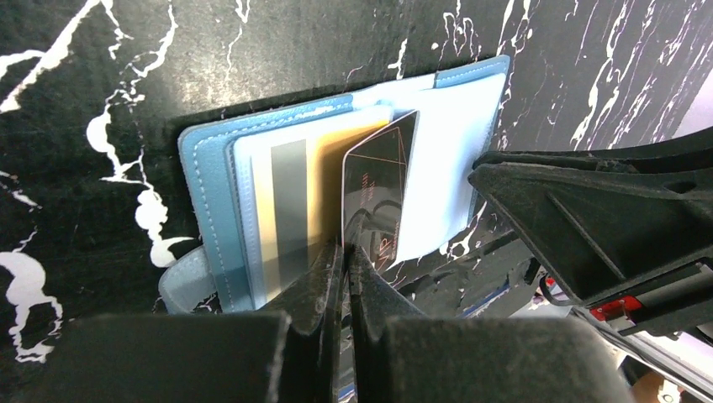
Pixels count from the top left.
For this image, determine the depth of the spot at pixel (344, 47). In cm, please. Answer in JSON.

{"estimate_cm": 12.0}

The spot at pixel (360, 86) from the spot at pixel (190, 278), distance in cm? Answer in JSON.

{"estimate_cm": 9.0}

Estimate the camera's range to the spot at pixel (113, 157). In cm, please. Answer in JSON.

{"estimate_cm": 9.3}

I wonder if the spot at pixel (360, 86) is further away from the camera than the spot at pixel (434, 72). Answer in JSON.

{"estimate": false}

Along the viewing direction, how far away is the spot at pixel (356, 242) in cm? Answer in JSON.

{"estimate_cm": 15.1}

Could you work out the distance between the spot at pixel (434, 72) and the spot at pixel (510, 55) in cm? Answer in JSON.

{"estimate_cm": 5.7}

Depth comparison between the spot at pixel (190, 278) and the spot at pixel (510, 55): which is farther? Answer in JSON.

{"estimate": "spot at pixel (510, 55)"}

